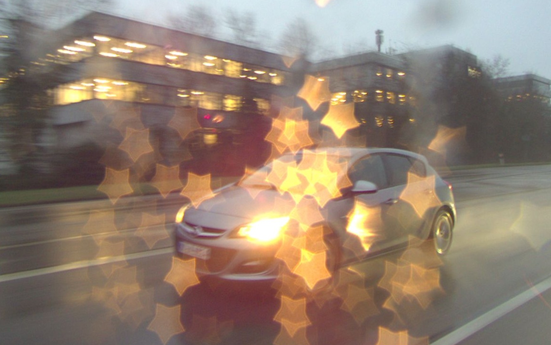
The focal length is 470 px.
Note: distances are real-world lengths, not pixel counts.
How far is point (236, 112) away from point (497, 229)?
2173 cm

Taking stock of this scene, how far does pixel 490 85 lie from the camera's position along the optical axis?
49.1 metres

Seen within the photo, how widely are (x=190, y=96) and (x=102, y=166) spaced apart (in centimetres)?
779

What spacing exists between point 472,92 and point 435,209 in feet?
150

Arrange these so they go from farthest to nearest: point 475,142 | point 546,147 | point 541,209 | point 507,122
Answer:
point 546,147
point 507,122
point 475,142
point 541,209

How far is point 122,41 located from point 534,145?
61.2 meters

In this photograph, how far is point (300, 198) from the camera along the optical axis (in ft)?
16.9

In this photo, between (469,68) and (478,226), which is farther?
(469,68)

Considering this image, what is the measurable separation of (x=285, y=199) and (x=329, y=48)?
30.9 metres

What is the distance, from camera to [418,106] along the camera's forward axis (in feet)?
140

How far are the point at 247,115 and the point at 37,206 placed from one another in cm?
1881

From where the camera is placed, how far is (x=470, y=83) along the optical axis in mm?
44881

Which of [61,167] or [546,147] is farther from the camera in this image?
[546,147]

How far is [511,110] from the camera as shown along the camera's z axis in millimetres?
61825

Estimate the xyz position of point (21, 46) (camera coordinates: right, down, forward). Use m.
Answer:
(-11.87, -5.64, 20.53)

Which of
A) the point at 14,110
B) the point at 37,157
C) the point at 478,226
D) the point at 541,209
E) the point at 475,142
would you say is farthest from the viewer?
the point at 475,142

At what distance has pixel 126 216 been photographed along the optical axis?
970 centimetres

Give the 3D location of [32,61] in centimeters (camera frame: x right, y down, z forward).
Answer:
(-1102, -481, 2002)

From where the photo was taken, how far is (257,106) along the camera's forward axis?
32.1 m

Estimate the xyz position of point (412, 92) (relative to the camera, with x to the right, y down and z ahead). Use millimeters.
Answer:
(11606, -6647, 41800)

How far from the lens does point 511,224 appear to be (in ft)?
30.0

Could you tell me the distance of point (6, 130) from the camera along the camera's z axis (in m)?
17.1
